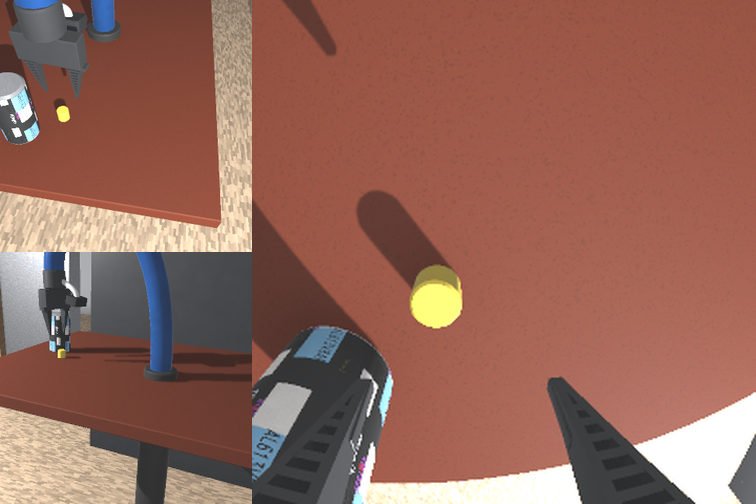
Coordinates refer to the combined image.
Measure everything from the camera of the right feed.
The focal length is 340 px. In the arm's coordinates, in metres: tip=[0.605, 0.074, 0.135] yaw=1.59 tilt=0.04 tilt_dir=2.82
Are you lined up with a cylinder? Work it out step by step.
Cylinder: pixel (436, 296)
Where the gripper would land: (458, 297)
Gap right in the image ~ -0.010 m
Gap up in the image ~ 0.011 m
Image right, in the arm's axes = (cos(yaw), sin(yaw)) = (cos(1.59), sin(1.59)) = (-0.019, 1.000)
Image up, in the arm's axes = (-sin(yaw), cos(yaw)) = (-1.000, -0.019)
Move = gap right * image right + gap up * image up = -0.010 * (-0.019, 1.000) + 0.011 * (-1.000, -0.019) = (-0.011, -0.010) m
Goal = tip + move = (0.605, 0.074) + (-0.011, -0.010) = (0.594, 0.064) m
Length of the move = sqrt((-0.011)**2 + (-0.010)**2) = 0.015 m
Lined up (within 0.02 m)? 0.015 < 0.02, so yes
